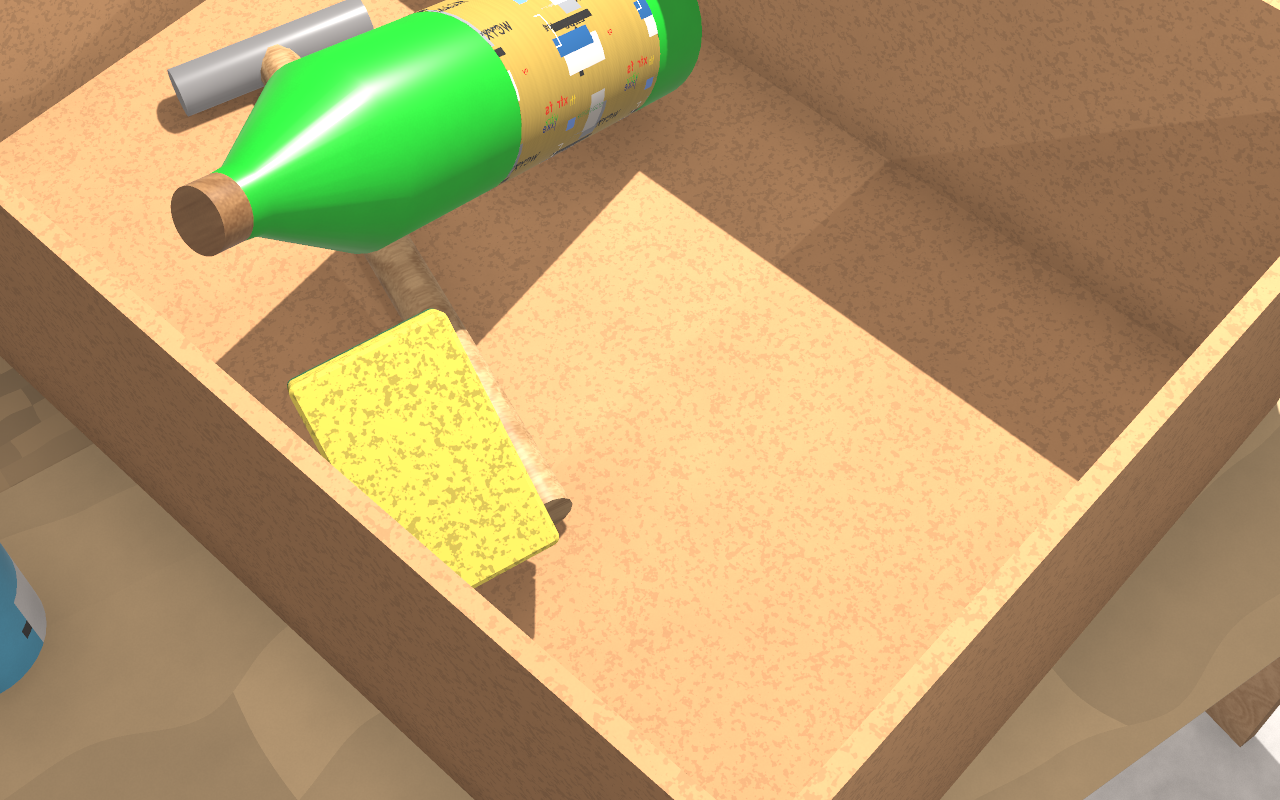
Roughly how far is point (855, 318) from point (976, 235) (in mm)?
83

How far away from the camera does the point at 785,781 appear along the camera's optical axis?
28.43 inches

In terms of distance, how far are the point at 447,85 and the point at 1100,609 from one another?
0.370 meters

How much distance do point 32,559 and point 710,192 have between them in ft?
1.248

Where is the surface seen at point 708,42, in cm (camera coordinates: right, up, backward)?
(3.8, 19.9, -94.9)

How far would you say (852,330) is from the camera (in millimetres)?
845

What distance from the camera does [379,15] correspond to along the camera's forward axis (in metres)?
0.962

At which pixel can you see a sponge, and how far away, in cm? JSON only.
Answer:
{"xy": [427, 446], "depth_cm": 71.6}

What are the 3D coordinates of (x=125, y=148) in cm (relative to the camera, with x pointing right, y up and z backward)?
(-27.5, 13.4, -91.2)

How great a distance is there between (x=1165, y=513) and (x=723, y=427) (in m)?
0.207

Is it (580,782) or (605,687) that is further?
(605,687)

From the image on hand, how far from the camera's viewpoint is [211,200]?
2.196 ft

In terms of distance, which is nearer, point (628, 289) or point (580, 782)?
point (580, 782)

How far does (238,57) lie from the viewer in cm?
91.1

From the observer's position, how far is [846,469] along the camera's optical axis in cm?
80.3

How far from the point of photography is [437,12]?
770mm

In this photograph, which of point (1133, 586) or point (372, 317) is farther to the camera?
point (372, 317)

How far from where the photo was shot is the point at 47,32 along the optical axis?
0.895 metres
